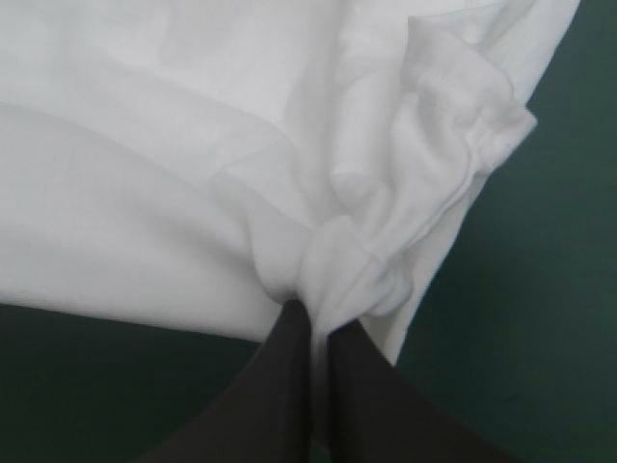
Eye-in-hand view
What depth would a depth sensor at the camera report for the point at column 299, row 304? Answer in a sentence.
Answer: It's 114 mm away.
How far away from the viewer does the point at column 536, row 336 sit? Tell me briefly.
Answer: Somewhere near 209 mm.
is the point at column 390, row 443 more distant from the lens than the point at column 473, row 320
Answer: No
If I'm looking through this camera, how far away is the point at column 549, row 64? Answer in a sentence.
Answer: I'd say 211 mm.
Tell me the distance from the viewpoint to the point at column 549, row 259. Tell me briefly.
Answer: About 208 mm.
From this vantage point, how far off is the point at column 557, row 399? Tell me briefly.
Answer: Looks like 206 mm.
Taking depth into account, what's the distance between the point at column 557, row 399 and the point at column 549, row 64? Tell me briefly.
Answer: Around 146 mm.
